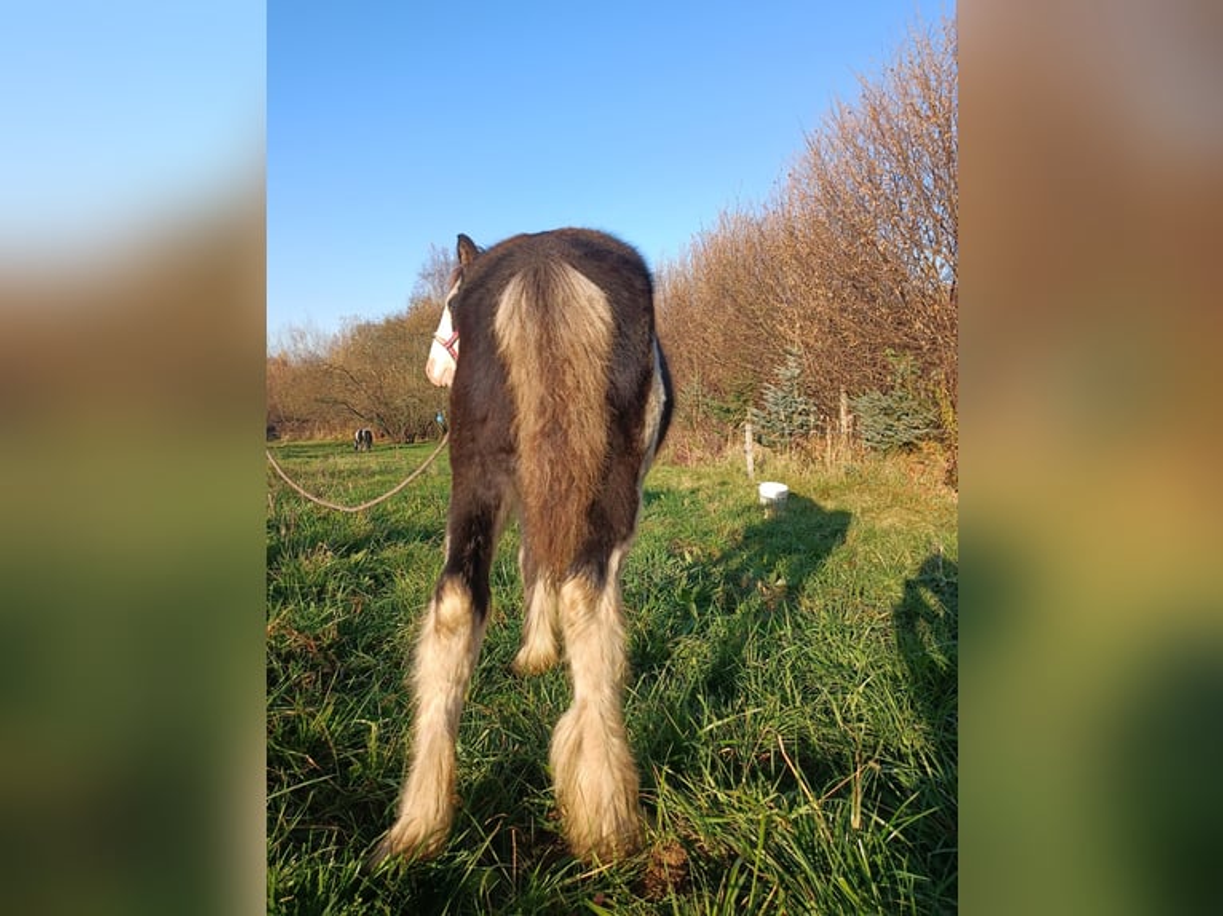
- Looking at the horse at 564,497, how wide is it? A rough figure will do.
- About 0.4 m
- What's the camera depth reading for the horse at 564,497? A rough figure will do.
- About 1.3 m
